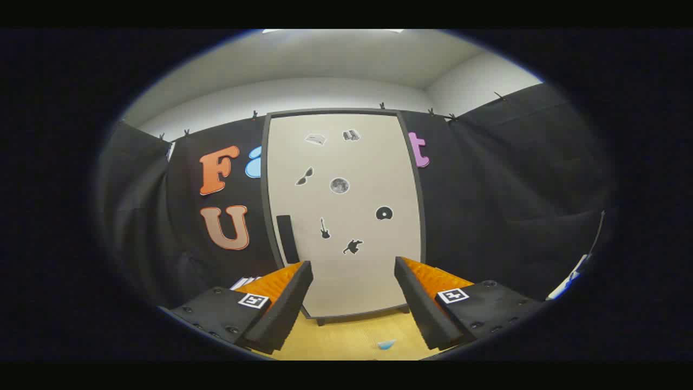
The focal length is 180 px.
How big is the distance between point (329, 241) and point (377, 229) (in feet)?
0.42

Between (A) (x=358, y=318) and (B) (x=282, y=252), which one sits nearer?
(B) (x=282, y=252)

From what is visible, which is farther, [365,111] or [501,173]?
[501,173]

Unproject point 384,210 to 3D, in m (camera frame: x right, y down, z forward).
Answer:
(0.087, 0.026, 0.455)

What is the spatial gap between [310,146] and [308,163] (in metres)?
0.05

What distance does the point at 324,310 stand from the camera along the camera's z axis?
44.8 centimetres

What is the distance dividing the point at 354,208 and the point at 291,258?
0.21m

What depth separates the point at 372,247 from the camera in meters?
0.45

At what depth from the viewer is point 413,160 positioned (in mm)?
481

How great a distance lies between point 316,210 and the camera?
42.0 centimetres

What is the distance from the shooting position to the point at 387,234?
0.46 m

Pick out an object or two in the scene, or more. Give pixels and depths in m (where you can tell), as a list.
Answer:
- wooden tabletop (346, 338)
- dark vertical handle (287, 239): 0.384 m
- cabinet door (351, 281): 0.443 m
- disc (384, 213): 0.455 m
- small square marker (253, 300): 0.073 m

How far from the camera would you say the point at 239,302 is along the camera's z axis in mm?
68

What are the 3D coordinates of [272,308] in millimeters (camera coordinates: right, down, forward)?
(-44, 69, 75)

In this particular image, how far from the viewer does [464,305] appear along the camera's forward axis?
0.209 feet

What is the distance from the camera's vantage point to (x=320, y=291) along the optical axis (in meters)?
0.43

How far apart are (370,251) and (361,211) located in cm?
12.2
